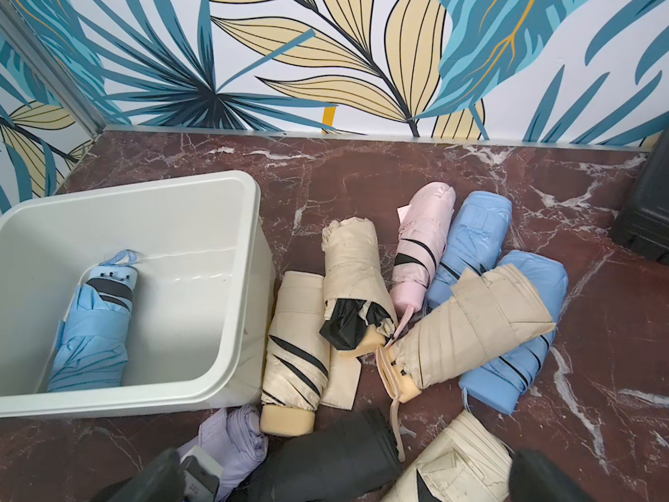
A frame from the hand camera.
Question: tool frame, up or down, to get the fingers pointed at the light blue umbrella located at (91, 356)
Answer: You'd move down.

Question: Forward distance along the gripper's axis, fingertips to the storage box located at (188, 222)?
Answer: It's 31.1 cm.

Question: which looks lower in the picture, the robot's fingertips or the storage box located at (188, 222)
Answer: In the picture, the robot's fingertips appear lower than the storage box located at (188, 222).

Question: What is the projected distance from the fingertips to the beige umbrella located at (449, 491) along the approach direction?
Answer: 12.2 cm in the pointing direction.

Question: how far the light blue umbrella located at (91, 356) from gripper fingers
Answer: I'd put it at 40.9 cm.

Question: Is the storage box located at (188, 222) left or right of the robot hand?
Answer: Should be left.

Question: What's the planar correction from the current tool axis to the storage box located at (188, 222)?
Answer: In the gripper frame, pointing the fingers straight at the storage box located at (188, 222) calls for a shift of 18.4 cm to the left and 4.7 cm down.

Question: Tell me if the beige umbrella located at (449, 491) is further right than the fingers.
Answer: Yep.

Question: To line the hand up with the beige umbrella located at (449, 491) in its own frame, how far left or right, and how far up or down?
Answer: It's 8.2 cm to the right and 19.9 cm down.

